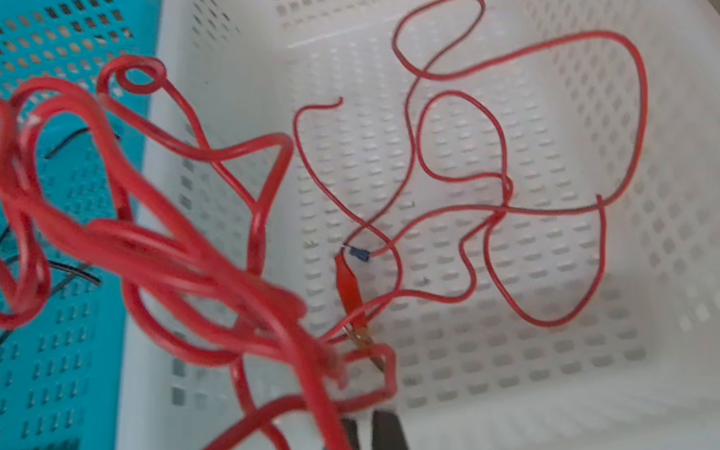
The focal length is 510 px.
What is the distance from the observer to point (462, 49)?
1.221 ft

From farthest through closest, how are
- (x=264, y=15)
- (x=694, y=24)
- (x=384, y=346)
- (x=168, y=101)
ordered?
(x=264, y=15)
(x=384, y=346)
(x=168, y=101)
(x=694, y=24)

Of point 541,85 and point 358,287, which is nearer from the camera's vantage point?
point 358,287

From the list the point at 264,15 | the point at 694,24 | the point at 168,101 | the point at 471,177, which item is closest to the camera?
the point at 694,24

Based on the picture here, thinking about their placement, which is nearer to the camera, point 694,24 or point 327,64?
point 694,24

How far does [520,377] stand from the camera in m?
0.272

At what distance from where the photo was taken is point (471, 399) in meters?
0.273

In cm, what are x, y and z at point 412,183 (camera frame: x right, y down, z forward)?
(3.5, -2.7, 33.3)

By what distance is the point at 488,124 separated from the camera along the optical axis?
33.9 centimetres

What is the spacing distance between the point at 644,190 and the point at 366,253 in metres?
0.152

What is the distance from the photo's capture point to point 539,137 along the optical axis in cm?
32.5

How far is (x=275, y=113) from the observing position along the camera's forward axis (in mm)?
374

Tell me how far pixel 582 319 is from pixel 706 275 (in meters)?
0.063

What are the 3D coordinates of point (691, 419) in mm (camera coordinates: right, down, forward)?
(102, 55, 166)

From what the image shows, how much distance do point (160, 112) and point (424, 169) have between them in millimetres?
164

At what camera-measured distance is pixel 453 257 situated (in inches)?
12.07

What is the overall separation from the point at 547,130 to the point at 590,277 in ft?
0.307

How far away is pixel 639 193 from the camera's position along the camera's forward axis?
0.867ft

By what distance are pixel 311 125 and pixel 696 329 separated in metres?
0.255

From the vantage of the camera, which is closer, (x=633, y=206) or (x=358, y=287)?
(x=633, y=206)

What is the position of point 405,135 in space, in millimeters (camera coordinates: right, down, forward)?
(32, -60, 351)

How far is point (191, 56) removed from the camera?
29.2 cm

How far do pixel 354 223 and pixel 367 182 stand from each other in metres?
0.030
